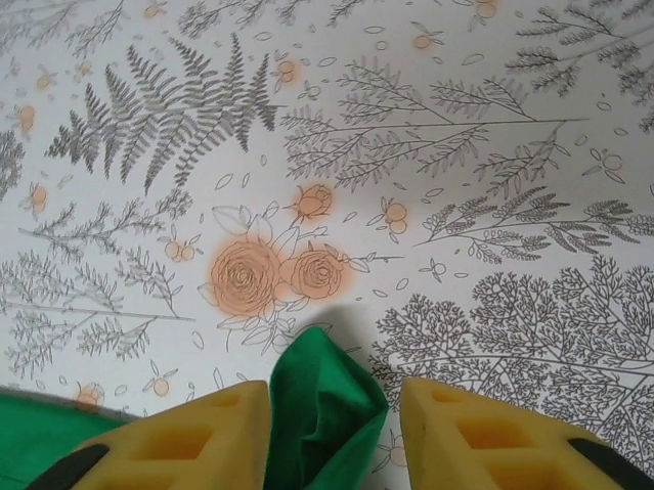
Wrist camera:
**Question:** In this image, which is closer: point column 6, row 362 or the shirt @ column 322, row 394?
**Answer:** the shirt @ column 322, row 394

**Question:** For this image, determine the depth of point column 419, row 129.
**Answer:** about 21.3 centimetres

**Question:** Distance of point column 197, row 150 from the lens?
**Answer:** about 23.8 centimetres

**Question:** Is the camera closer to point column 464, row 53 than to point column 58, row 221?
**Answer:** yep

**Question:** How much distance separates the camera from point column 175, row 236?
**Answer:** about 23.3 centimetres

